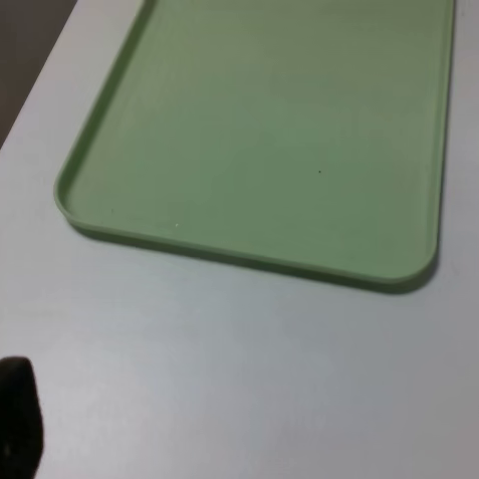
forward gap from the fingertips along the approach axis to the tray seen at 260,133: 33.9 centimetres
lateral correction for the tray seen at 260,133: left by 0.8 centimetres
